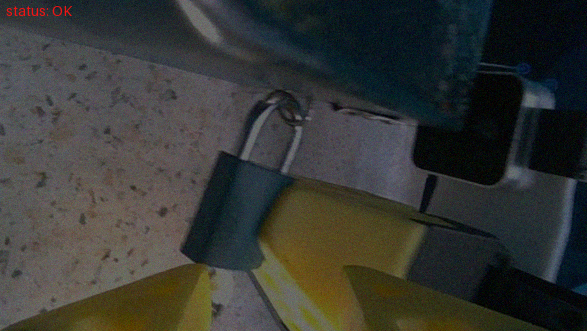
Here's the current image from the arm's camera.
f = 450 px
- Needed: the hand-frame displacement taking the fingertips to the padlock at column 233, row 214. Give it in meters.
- 0.010 m left / 0.005 m up / 0.018 m forward
